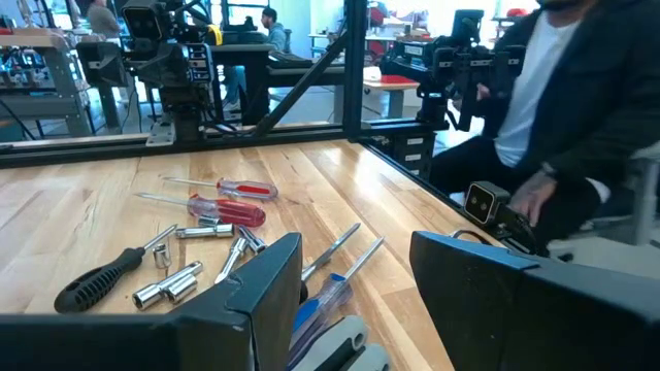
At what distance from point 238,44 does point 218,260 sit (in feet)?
3.353

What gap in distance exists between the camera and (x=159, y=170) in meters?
0.600

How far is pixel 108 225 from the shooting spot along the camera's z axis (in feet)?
1.408

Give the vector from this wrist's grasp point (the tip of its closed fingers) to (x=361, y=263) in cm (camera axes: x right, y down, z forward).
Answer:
(2.0, 5.9, 24.1)

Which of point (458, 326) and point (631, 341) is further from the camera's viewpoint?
point (458, 326)

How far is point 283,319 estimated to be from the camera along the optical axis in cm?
8.0

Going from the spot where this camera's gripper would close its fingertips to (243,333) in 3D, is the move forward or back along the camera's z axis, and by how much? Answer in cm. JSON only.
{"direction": "back", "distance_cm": 5.4}

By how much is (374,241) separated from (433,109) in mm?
571

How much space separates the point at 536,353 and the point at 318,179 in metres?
0.529

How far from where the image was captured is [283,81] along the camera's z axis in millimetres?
1227

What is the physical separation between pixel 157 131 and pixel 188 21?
273 millimetres

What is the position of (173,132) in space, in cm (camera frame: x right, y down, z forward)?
(-34.7, -12.3, 72.7)

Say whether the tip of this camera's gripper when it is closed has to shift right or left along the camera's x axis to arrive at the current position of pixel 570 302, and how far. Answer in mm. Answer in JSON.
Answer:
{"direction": "right", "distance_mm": 24}

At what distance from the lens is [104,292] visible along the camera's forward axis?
1.010 feet

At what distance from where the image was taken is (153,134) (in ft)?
2.349

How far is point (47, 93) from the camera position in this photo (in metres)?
1.888

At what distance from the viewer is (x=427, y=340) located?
0.276 m

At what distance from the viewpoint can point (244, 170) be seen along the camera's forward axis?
0.609 meters

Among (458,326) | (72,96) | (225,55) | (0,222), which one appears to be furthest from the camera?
(72,96)

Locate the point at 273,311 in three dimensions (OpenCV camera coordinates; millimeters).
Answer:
(-13, 27, 72)

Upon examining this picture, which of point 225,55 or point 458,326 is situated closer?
point 458,326

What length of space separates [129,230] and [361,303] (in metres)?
0.309

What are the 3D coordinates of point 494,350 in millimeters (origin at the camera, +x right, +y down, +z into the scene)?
(31, 31, 63)

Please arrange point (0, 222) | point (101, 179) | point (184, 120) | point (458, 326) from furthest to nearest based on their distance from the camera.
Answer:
point (184, 120) > point (101, 179) > point (0, 222) > point (458, 326)

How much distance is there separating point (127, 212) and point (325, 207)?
0.901 ft

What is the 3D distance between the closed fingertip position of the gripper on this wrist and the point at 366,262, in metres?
0.269

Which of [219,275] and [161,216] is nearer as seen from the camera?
[219,275]
